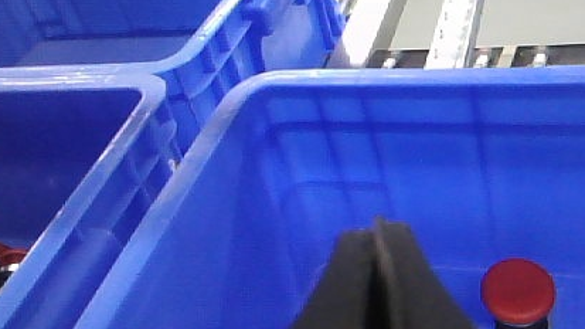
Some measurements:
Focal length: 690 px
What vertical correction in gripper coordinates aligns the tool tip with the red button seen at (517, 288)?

down: 15.0 centimetres

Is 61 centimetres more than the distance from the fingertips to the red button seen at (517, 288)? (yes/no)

yes

